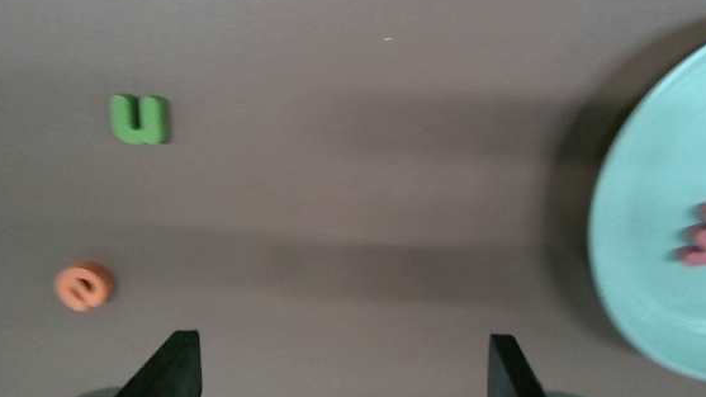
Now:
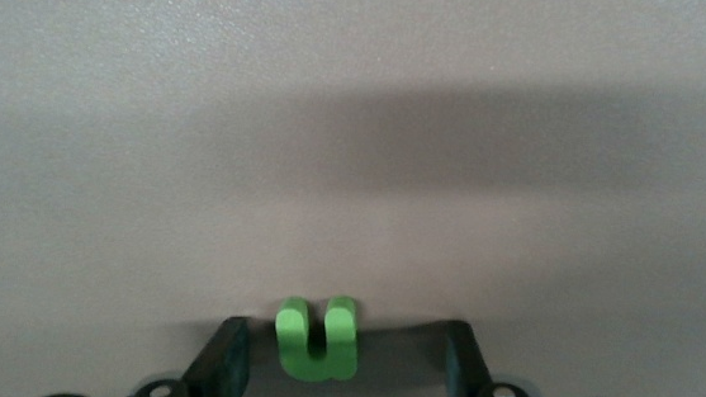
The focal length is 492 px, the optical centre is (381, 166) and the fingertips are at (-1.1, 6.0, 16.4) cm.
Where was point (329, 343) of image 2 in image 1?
[144, 121]
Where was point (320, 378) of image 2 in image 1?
[138, 142]
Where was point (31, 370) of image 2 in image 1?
out of view
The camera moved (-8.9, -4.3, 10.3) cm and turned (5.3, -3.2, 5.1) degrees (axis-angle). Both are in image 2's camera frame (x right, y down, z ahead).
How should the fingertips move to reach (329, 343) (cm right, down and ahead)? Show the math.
Match in image 1: (144, 121)
Lens distortion: small
Without the rotation = (144, 121) rotated by (-5.3, 3.2, -5.1) degrees = (176, 187)
Disparity in y = 187 - 343 = -156 px
Pixels from centre = 187 - 166 = 21 px
Depth = (focal length * move down - pixels from centre * move ahead) / disparity = (492 * (-4.3) - 21 * 10.3) / (-156) = (-2115.6 - 216.3) / (-156) = -2331.9 / (-156) = 14.9 cm
Right of the camera = (x - centre x) * depth / focal length = (329 - 381) * 14.9 / 492 = -1.6 cm
Down from the camera = (y - centre y) * depth / focal length = (343 - 166) * 14.9 / 492 = 5.4 cm
From the fingertips = (right, down, depth) - fingertips = (-1.6, 5.4, 14.9) - (-1.1, 6.0, 16.4) = (-0.5, -0.6, -1.5) cm
Would the fingertips close on that exact spot? yes
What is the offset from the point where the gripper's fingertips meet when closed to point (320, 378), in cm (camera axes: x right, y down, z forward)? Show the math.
Match in image 1: (138, 142)
Lens distortion: small
Without the rotation = (138, 142) rotated by (-5.3, 3.2, -5.1) degrees = (172, 208)
Disparity in y = 208 - 378 = -170 px
Pixels from centre = 208 - 166 = 42 px
Depth = (focal length * move down - pixels from centre * move ahead) / disparity = (492 * (-4.3) - 42 * 10.3) / (-170) = (-2115.6 - 432.6) / (-170) = -2548.2 / (-170) = 15.0 cm
Right of the camera = (x - centre x) * depth / focal length = (320 - 381) * 15.0 / 492 = -1.9 cm
Down from the camera = (y - centre y) * depth / focal length = (378 - 166) * 15.0 / 492 = 6.5 cm
From the fingertips = (right, down, depth) - fingertips = (-1.9, 6.5, 15.0) - (-1.1, 6.0, 16.4) = (-0.8, 0.5, -1.4) cm
Would the fingertips close on that exact spot? yes
